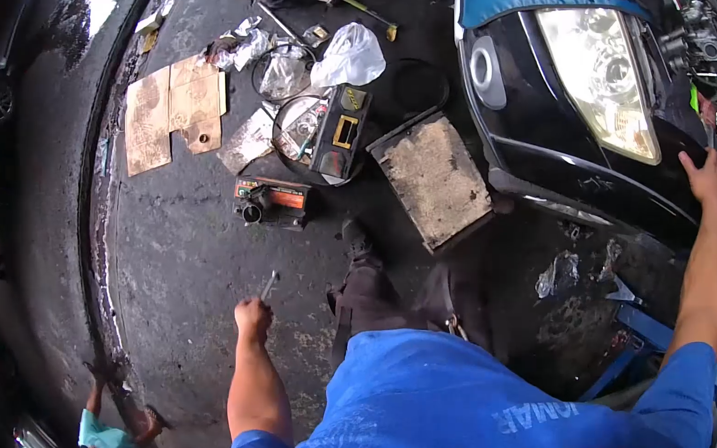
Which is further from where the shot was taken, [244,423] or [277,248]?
[277,248]

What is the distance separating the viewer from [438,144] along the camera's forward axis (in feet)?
3.415

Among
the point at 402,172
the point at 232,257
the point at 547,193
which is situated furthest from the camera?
the point at 232,257

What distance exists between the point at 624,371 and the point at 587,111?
2.491m

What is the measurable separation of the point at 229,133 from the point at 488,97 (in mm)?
1083

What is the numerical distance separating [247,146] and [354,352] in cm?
105.7

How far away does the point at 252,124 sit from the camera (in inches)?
46.03

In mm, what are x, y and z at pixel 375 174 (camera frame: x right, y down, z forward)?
(84, -247, 1401)

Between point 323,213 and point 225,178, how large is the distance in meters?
0.497

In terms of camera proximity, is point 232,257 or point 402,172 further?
point 232,257

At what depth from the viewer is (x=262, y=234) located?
1.279m

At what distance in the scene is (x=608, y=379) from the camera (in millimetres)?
1363

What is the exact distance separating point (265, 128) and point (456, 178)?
85.4 centimetres

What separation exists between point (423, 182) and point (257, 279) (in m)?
0.901

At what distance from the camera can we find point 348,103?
3.343ft

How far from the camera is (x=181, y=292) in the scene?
1.336 meters

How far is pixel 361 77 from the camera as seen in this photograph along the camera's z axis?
3.400ft

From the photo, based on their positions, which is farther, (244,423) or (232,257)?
(232,257)

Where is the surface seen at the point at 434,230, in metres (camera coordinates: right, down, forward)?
(0.296, 0.024, 1.077)

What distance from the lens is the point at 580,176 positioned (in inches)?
25.62

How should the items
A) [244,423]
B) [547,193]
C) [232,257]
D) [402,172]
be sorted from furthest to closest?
[232,257] > [402,172] > [547,193] > [244,423]

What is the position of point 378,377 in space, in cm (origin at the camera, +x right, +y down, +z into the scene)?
(2.0, 18.5, 30.6)

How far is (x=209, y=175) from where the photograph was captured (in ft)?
3.959
